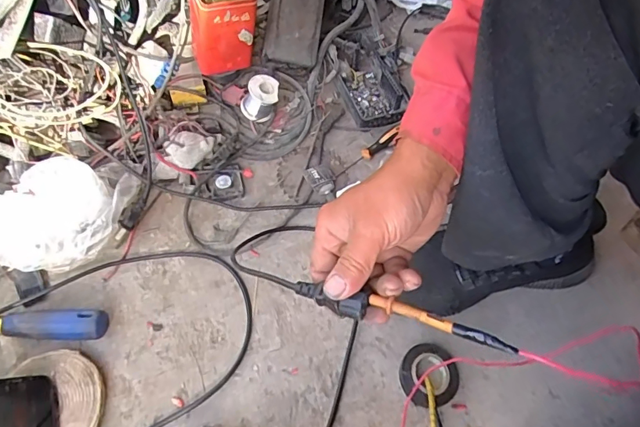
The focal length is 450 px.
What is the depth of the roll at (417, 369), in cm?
49.4
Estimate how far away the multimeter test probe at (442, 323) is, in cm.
32.3
